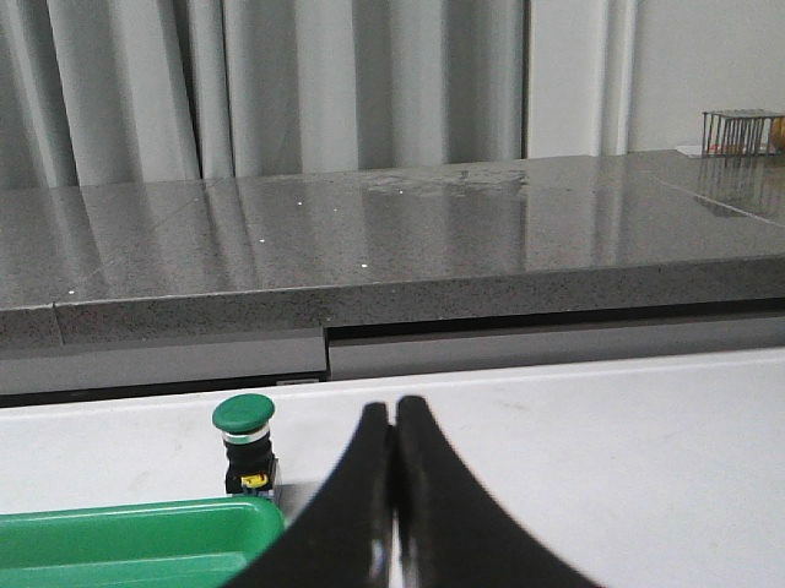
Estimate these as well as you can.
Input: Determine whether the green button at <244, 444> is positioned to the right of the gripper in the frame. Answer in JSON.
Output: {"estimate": false}
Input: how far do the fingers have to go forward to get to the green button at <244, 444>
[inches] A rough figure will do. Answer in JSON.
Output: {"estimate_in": 9}
